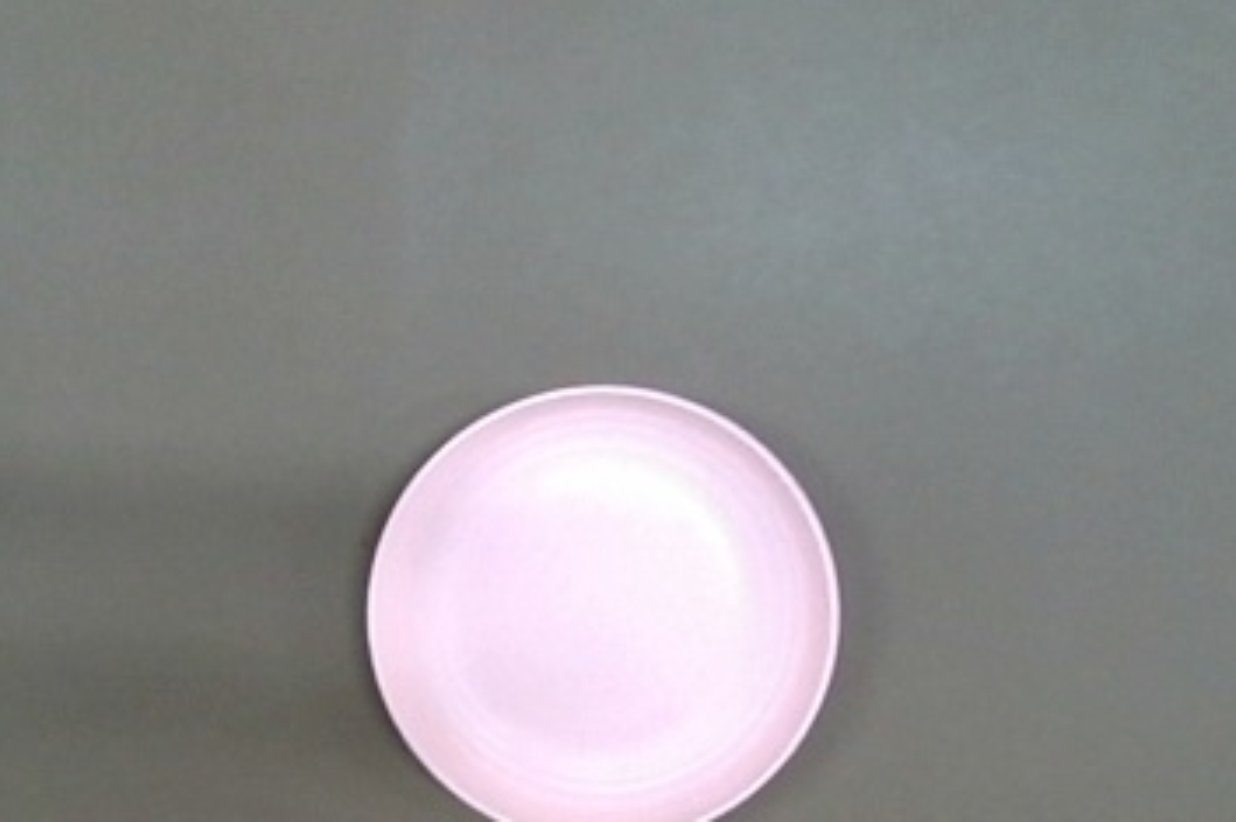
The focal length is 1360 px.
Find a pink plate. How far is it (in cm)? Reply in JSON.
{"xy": [600, 575], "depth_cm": 57.8}
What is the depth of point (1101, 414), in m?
0.564
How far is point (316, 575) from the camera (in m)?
0.591
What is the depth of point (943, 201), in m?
0.553
